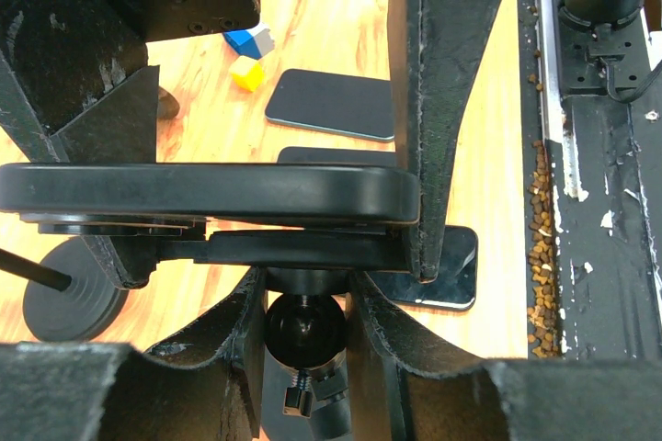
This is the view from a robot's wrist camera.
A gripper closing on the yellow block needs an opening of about 4 cm.
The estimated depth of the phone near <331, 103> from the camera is 41 cm.
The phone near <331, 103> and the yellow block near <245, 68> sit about 11 cm from each other.
